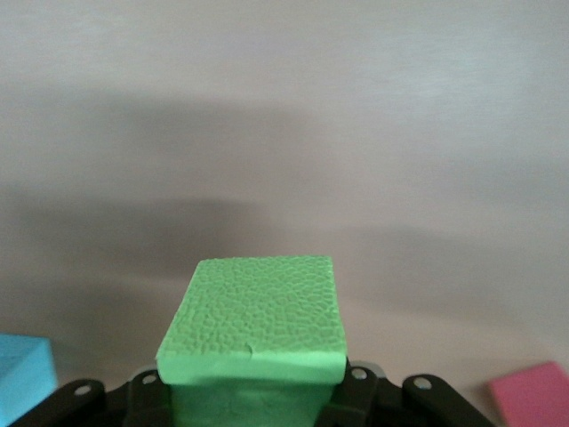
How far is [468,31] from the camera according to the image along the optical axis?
0.750 feet

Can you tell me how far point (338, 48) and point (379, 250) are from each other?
15.6 cm

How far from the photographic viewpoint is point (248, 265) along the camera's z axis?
15.9cm

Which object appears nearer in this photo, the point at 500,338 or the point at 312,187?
the point at 312,187

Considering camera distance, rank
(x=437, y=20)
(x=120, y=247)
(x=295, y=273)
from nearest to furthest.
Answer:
(x=295, y=273), (x=437, y=20), (x=120, y=247)

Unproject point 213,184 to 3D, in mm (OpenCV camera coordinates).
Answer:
(-57, -24, 272)

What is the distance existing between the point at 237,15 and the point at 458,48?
5.98 inches

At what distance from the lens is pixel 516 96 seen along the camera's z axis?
0.240 metres

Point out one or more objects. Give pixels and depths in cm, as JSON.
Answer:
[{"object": "green block", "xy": [253, 330], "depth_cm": 11.7}, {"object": "light blue block", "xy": [22, 378], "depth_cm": 30.5}]

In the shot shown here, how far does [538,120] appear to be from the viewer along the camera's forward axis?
244 millimetres

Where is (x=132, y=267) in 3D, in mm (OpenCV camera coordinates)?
(-135, 46, 299)

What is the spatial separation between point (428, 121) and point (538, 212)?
0.115 m

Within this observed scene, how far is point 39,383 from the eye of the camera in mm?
327

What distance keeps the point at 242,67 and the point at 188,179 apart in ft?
0.307

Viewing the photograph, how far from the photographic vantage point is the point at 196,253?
0.956 ft

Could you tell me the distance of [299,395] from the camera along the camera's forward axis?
11.1cm

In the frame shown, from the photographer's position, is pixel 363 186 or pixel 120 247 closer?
pixel 363 186

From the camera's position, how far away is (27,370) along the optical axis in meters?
0.309
